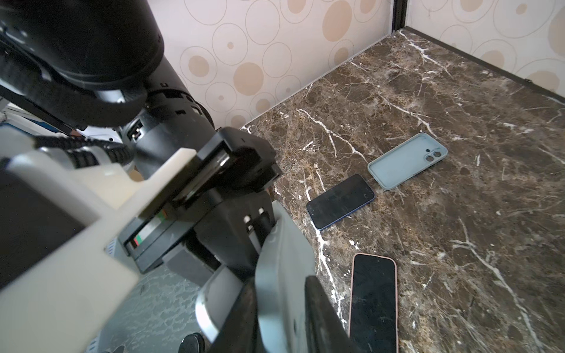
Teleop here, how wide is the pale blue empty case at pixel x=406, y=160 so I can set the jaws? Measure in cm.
7.7
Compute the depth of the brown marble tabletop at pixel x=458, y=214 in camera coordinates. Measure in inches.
14.4
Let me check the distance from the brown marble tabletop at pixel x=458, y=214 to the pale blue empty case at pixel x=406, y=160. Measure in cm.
13.5
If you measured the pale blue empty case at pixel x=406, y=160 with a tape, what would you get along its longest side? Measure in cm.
15.8
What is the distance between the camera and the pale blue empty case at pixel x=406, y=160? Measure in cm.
44.4
